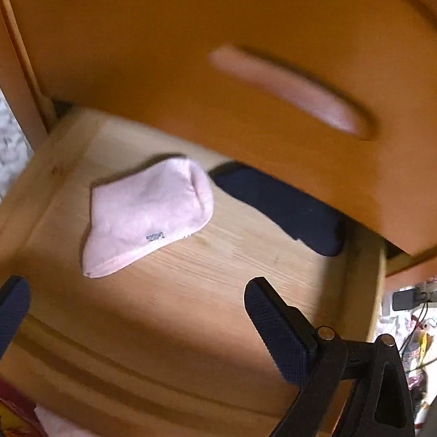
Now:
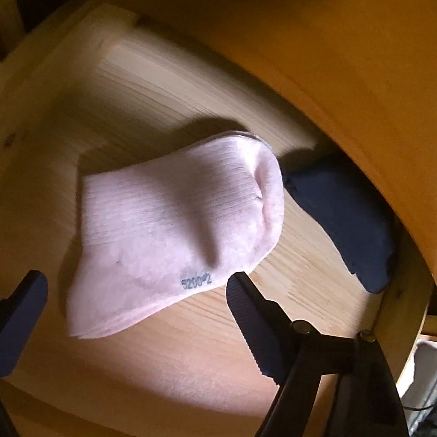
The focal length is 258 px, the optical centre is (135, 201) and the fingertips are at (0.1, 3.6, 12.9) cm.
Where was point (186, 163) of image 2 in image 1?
[144, 176]
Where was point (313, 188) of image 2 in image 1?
[236, 181]
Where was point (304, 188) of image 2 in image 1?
[229, 182]
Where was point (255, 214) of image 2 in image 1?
[188, 198]
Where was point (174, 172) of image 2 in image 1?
[139, 181]
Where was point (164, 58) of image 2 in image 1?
[132, 126]
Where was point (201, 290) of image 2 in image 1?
[161, 244]
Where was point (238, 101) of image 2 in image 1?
[179, 142]
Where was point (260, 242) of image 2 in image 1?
[199, 217]
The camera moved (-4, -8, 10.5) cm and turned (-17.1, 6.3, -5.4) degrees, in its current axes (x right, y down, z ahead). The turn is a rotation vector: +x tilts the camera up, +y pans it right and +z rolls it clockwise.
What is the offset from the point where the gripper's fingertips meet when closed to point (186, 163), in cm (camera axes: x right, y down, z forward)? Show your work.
Match in image 1: (144, 176)
Lens distortion: small
Corrected for the turn = (144, 176) rotated by (17.1, -6.3, 5.4) degrees = (121, 93)
Shift in y = 93 - 163 = -70 px
Pixels from centre = 93 - 201 = -108 px
Depth = (focal length * move down - pixels from centre * move ahead) / shift = (258 * (-8) - (-108) * 10.5) / (-70) = (-2064 - (-1134)) / (-70) = -930 / (-70) = 13.3 cm
Right of the camera = (x - centre x) * depth / focal length = (186 - 135) * 13.3 / 258 = 2.6 cm
Down from the camera = (y - centre y) * depth / focal length = (163 - 201) * 13.3 / 258 = -2.0 cm
Offset = (right, down, depth) - fingertips = (2.6, -2.0, 13.3) - (0.1, 3.6, 12.9) = (2.5, -5.6, 0.4) cm
Between the fingers? no
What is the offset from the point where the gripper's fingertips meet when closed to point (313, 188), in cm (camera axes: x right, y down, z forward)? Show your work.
Match in image 1: (236, 181)
Lens distortion: too large to triangulate
Depth by eye ≈ 14.7 cm
Right of the camera ≈ 12.3 cm
Down from the camera ≈ -0.9 cm
Offset = (right, down, depth) - fingertips = (12.3, -0.9, 14.7) - (0.1, 3.6, 12.9) = (12.2, -4.5, 1.8) cm
Between the fingers? no
